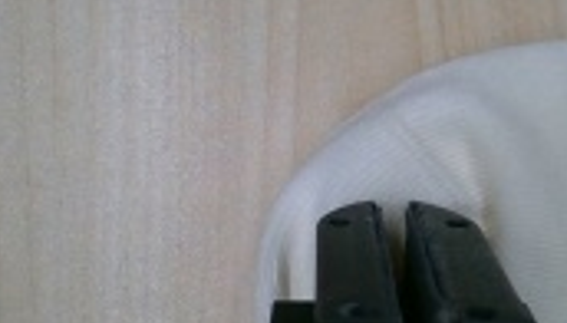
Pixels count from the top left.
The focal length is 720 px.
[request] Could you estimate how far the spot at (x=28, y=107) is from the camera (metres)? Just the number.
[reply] 0.136
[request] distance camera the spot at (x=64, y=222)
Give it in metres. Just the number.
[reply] 0.130
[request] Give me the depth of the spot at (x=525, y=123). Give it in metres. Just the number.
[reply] 0.121
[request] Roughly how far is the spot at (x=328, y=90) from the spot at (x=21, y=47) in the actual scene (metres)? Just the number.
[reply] 0.059
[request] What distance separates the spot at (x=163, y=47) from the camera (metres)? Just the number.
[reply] 0.135
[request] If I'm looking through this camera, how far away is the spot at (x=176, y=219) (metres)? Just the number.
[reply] 0.127
